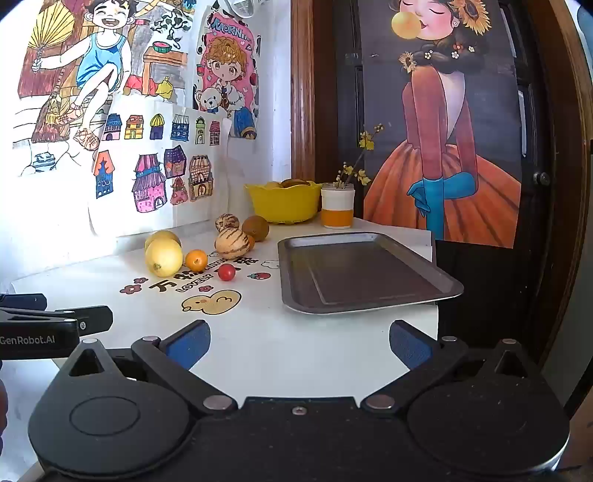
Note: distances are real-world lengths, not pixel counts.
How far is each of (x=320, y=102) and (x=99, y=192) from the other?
690 mm

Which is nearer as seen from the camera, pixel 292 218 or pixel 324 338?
pixel 324 338

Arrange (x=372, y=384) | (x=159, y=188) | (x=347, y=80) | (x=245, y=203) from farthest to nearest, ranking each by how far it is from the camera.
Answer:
(x=347, y=80), (x=245, y=203), (x=159, y=188), (x=372, y=384)

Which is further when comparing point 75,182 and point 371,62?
point 371,62

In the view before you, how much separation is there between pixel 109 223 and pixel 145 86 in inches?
10.70

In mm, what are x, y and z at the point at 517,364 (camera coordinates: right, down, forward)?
(69, 34, 62)

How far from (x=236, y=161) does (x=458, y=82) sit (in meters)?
0.81

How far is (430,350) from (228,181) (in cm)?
67.1

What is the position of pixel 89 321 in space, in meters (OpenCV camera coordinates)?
(-0.142, 0.044, 0.144)

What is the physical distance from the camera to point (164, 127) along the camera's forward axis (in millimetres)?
460

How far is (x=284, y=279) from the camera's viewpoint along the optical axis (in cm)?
33.6

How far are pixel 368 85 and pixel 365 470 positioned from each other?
1.06 meters

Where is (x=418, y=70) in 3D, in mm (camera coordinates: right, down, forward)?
(420, -655, 753)

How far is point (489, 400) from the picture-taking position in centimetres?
4.8

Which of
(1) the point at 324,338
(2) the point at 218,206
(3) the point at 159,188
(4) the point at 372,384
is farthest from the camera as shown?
(2) the point at 218,206

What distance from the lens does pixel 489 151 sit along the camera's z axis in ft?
2.44

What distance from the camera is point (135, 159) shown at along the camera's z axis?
1.386ft

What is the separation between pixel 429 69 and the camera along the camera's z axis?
0.74 meters

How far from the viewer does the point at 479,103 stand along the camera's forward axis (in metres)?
0.70

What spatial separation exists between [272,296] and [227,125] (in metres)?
0.51

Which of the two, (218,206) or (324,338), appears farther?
(218,206)

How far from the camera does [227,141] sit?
64.7cm

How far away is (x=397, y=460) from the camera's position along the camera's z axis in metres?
0.04
